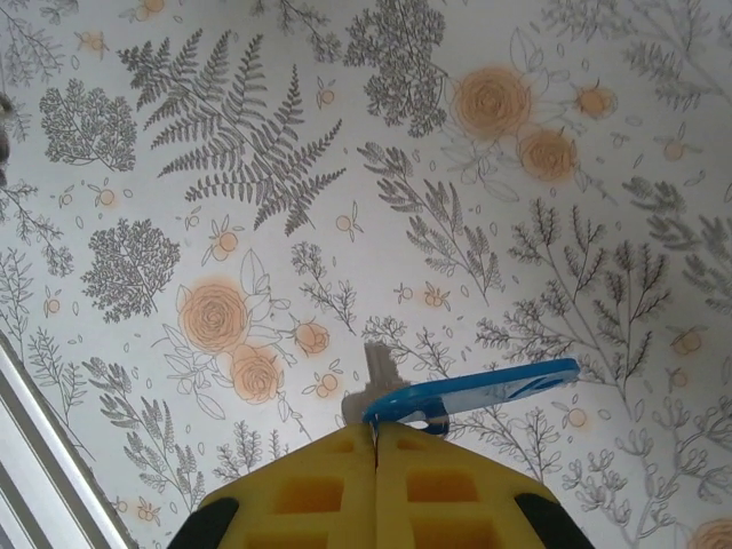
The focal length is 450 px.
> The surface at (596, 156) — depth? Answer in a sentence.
The surface at (596, 156) lies at roughly 9.3 inches from the camera.
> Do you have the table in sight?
Yes.
